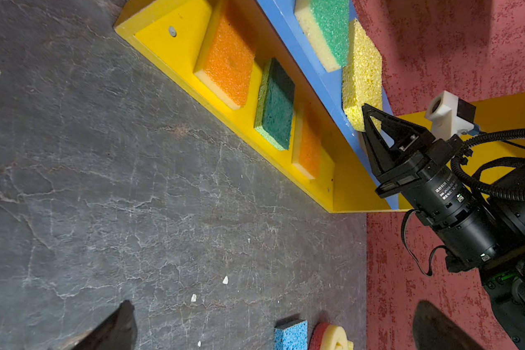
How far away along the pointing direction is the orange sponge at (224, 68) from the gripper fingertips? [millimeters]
265 mm in the pointing direction.
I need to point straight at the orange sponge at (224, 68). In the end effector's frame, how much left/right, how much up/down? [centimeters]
Shift 5.3 cm to the left and 3.1 cm up.
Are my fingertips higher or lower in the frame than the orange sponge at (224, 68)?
In the frame, the fingertips appear lower than the orange sponge at (224, 68).
